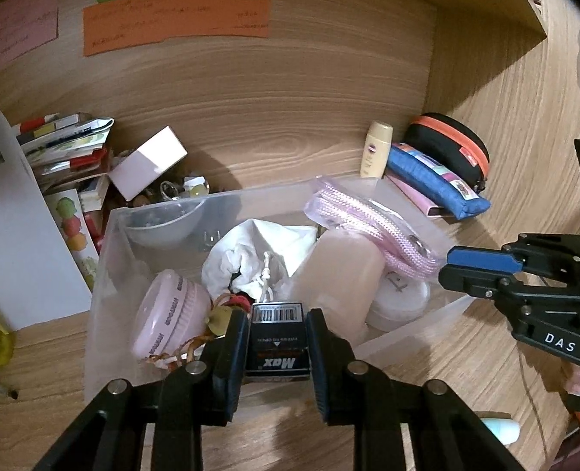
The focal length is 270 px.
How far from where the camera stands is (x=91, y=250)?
0.178 meters

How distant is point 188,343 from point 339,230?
11.7 cm

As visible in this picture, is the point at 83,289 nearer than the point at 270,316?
No

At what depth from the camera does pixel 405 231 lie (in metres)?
0.171

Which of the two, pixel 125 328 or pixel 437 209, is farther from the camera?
pixel 437 209

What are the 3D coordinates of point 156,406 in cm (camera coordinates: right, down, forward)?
(-3.9, 5.0, 5.9)

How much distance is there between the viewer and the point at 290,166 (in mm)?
374

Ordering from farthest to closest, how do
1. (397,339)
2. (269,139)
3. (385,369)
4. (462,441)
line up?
(269,139) > (385,369) > (397,339) > (462,441)

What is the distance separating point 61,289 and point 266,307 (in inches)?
7.42

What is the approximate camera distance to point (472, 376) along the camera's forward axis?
166mm

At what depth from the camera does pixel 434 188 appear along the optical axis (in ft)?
1.074

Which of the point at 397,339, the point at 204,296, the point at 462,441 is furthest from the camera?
the point at 204,296

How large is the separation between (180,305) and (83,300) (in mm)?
139

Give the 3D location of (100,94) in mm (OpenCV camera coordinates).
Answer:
(-194, -152, 193)

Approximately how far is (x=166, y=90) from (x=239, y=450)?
329mm

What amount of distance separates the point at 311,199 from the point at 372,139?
25.2 centimetres

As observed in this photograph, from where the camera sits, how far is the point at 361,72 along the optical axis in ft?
1.080

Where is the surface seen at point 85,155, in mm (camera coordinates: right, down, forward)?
(-142, -59, 139)

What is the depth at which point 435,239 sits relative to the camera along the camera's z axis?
201mm

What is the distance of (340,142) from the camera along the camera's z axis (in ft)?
1.285

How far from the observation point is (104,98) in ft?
0.653

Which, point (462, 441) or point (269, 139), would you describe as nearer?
point (462, 441)

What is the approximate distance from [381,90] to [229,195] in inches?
12.59
